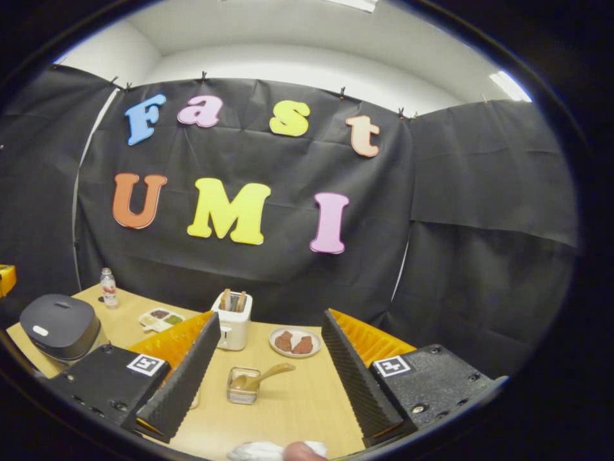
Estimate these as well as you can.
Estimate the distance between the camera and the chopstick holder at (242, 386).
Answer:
The chopstick holder at (242, 386) sits about 0.325 m away.
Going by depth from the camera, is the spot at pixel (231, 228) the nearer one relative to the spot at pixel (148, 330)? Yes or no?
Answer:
no
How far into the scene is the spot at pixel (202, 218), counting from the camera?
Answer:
About 0.862 m.
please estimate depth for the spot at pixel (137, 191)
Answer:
Roughly 0.760 m.
